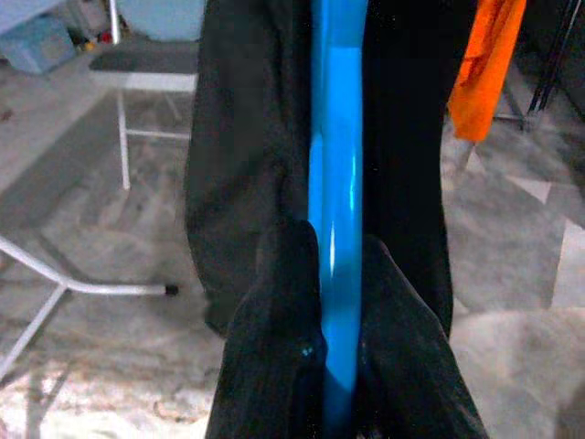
1. Range to the spot at [521, 316] (centimetres)?
86.4 centimetres
2. depth of the spot at [23, 373] relative to the spot at [312, 314], how much more
In centimetres, please.
73.7 centimetres
3. For this image, determine the depth of the spot at [494, 196]. In centimetres, please.
111.4 centimetres
4. How far apart are the spot at [521, 316] and the spot at [494, 196] in real space, point to point (centimetres)?
39.5 centimetres
5. the depth at the spot at [533, 107] (centimetres)?
125.7 centimetres
6. Which one is closer up, the spot at [562, 397] or the spot at [544, 277]?
The spot at [562, 397]
7. Estimate the true distance between the spot at [533, 107] and the spot at [23, 373]. In centimetres, please.
163.4 centimetres
8. Distance of the spot at [562, 397] relative to the spot at [312, 314] (centimetres)?
93.7 centimetres
